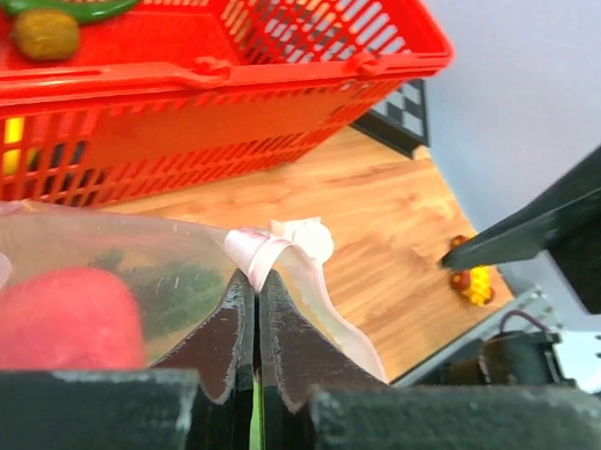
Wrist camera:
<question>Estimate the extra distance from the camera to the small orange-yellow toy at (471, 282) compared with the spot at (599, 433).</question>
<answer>0.674 meters</answer>
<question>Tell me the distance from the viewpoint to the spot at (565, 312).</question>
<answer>0.825 meters</answer>
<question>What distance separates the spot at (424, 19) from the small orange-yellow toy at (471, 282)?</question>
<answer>0.369 meters</answer>
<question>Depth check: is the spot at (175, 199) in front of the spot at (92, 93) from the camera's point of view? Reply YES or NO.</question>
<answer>NO</answer>
